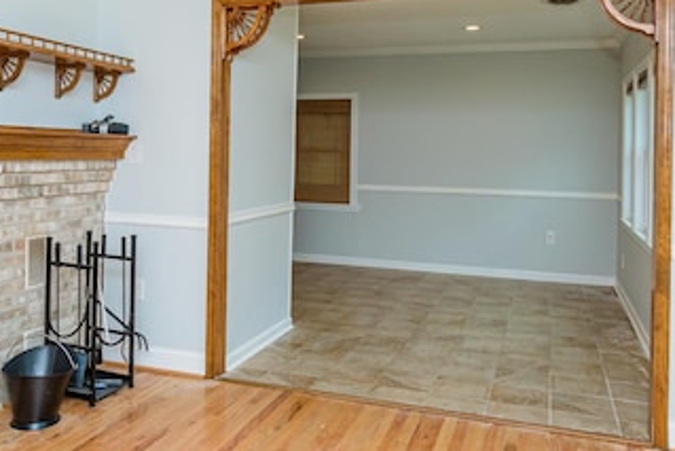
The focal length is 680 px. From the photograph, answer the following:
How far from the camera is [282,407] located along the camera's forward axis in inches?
138

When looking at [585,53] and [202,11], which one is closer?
[202,11]

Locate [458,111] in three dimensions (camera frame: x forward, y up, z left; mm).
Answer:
(6999, 1193, -1237)

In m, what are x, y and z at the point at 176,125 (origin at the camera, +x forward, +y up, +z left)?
(3.76, 0.56, 0.91)

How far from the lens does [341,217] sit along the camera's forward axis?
7.64m

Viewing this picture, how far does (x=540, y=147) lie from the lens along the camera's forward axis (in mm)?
6784

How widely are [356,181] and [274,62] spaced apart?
126 inches

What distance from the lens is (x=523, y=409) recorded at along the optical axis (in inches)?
141

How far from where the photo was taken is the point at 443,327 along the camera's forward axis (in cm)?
516

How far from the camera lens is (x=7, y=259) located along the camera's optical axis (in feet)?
10.6

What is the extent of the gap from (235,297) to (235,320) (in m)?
0.14

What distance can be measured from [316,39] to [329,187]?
6.01ft

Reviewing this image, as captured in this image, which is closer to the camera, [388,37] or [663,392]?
[663,392]

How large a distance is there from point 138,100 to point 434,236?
4.13 m

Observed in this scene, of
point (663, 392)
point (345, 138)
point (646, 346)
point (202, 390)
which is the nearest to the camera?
point (663, 392)

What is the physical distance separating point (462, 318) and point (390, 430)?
2286 millimetres

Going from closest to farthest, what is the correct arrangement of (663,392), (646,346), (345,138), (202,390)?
1. (663,392)
2. (202,390)
3. (646,346)
4. (345,138)

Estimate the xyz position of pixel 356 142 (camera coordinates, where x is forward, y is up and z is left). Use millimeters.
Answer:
(7457, 922, -202)

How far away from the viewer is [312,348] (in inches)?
178

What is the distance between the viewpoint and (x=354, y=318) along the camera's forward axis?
534cm

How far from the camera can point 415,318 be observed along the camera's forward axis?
5401 millimetres

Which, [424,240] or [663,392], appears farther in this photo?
[424,240]

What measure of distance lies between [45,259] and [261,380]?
4.37ft
